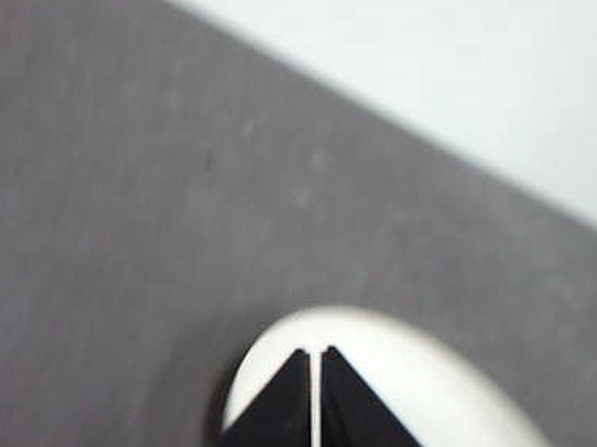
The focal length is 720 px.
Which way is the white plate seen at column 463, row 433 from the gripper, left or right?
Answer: Right for the white plate seen at column 463, row 433.
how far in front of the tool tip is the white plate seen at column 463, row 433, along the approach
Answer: Estimated 21 centimetres.
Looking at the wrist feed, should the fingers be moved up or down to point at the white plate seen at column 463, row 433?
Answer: Shift down, then it points at the white plate seen at column 463, row 433.
